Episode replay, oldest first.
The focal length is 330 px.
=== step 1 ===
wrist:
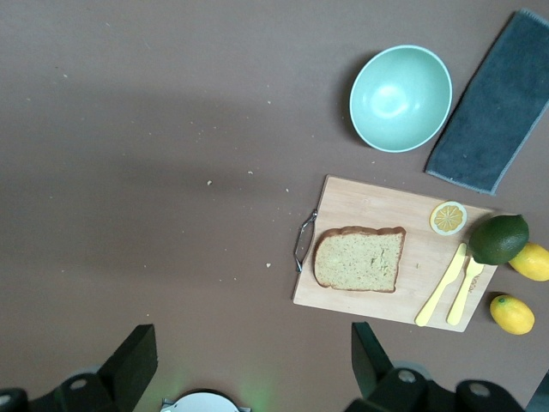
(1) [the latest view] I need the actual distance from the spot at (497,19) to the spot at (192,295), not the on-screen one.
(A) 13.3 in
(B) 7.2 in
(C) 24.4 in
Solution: C
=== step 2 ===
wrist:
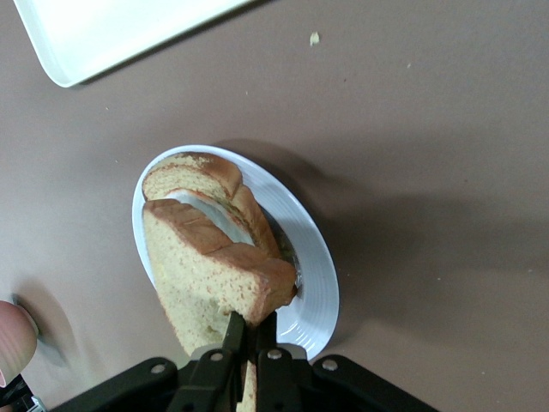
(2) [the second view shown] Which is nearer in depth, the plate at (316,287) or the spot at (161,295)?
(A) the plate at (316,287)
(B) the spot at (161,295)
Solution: B
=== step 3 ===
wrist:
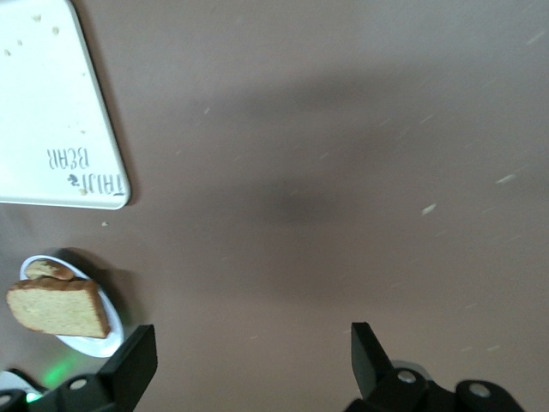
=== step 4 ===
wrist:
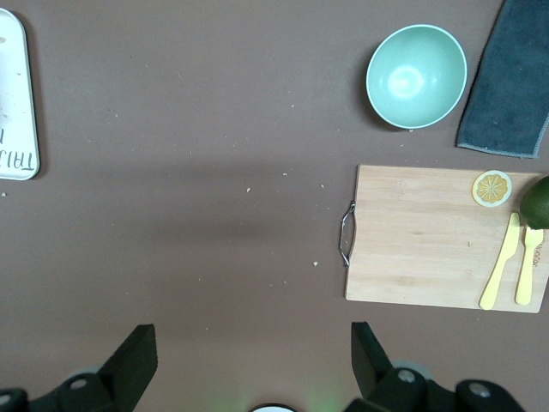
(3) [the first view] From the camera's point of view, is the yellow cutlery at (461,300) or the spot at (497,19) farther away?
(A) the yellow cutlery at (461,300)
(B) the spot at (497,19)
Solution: A
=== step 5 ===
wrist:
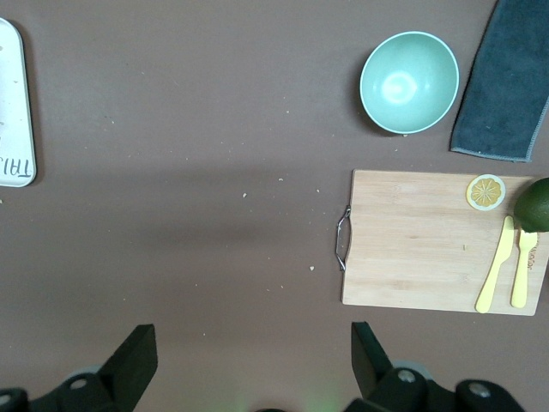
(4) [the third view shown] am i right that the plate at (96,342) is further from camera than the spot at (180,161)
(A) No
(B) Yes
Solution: B
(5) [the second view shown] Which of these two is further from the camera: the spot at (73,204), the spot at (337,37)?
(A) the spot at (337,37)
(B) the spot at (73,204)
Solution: B
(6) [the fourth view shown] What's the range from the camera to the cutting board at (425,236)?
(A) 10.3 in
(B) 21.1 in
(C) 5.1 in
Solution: B
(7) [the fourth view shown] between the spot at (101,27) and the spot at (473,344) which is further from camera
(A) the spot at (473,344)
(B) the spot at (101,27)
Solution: A
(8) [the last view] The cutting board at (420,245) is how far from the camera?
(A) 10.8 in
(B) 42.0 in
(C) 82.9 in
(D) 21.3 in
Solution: D
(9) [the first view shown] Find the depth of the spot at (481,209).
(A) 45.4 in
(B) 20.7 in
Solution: B
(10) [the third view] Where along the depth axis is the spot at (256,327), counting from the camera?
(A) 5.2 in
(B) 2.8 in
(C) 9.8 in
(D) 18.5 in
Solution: D
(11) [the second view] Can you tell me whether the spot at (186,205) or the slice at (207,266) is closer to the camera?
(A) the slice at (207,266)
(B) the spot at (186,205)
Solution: A
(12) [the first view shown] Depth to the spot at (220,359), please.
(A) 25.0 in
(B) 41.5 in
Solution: A
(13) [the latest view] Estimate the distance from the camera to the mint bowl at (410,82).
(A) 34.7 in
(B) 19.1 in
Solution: B
